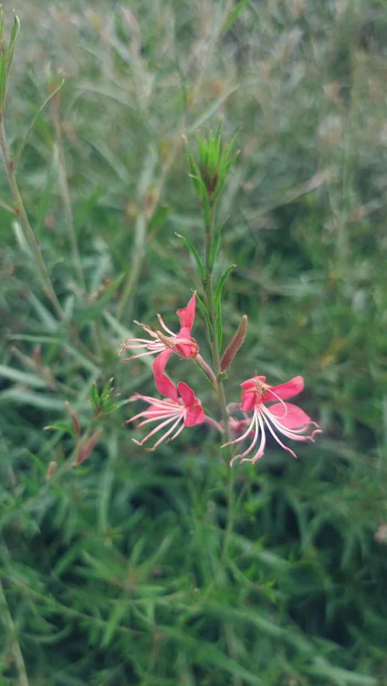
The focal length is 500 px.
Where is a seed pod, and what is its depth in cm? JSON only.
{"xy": [234, 344], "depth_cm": 11.8}
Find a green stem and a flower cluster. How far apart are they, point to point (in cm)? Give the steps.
Green stem: at (215, 339), depth ≈ 11.5 cm
Flower cluster: at (192, 408), depth ≈ 13.1 cm
Offset across the image ≈ 1.9 cm
Depth offset = 13.1 - 11.5 = 1.6 cm
Total distance = sqrt(offset across the image^2 + depth offset^2) = sqrt(1.9^2 + 1.6^2) = 2.5 cm
